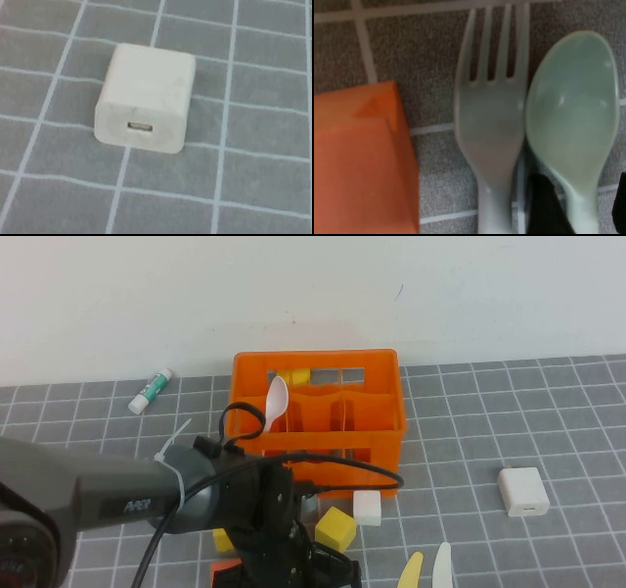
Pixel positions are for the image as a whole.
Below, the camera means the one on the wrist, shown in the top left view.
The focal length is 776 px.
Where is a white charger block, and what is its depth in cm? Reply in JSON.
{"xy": [145, 98], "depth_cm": 39.0}
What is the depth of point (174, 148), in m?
0.40
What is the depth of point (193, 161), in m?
0.40
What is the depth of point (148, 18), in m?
0.49
